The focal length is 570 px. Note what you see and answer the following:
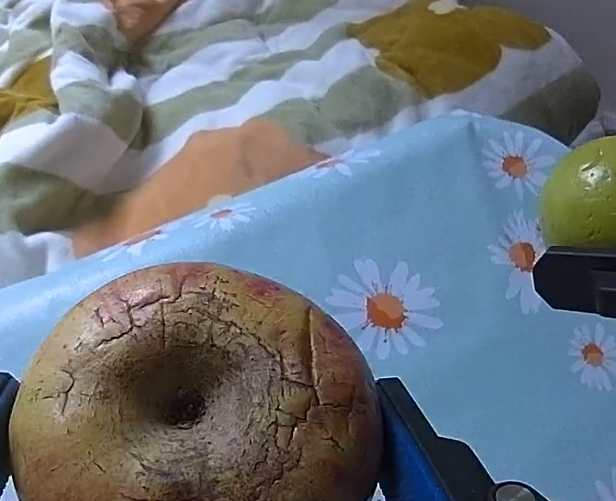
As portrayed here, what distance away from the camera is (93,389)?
88 mm

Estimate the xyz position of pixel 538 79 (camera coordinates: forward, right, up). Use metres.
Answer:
(0.583, 0.267, 0.187)

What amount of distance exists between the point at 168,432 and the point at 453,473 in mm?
48

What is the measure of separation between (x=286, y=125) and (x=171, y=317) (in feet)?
1.638

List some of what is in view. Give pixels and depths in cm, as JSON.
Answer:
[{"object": "desk", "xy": [384, 244], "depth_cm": 32.3}, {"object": "cracked apple", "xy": [196, 441], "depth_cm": 8.7}]

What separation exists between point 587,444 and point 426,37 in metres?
0.505

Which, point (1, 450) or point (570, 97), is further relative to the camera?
point (570, 97)

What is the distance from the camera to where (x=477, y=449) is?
257 mm

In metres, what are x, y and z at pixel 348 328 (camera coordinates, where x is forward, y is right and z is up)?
(0.289, 0.021, -0.040)

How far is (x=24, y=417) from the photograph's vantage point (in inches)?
3.47

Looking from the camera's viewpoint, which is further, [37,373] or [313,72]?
[313,72]

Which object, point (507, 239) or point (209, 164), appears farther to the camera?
point (209, 164)

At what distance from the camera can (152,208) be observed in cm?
50.4

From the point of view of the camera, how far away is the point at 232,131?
1.905 feet

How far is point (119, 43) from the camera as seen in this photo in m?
0.690

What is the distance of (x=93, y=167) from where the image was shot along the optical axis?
52.1cm

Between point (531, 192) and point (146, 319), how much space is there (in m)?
0.325

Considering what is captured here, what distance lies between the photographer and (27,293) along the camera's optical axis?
285mm
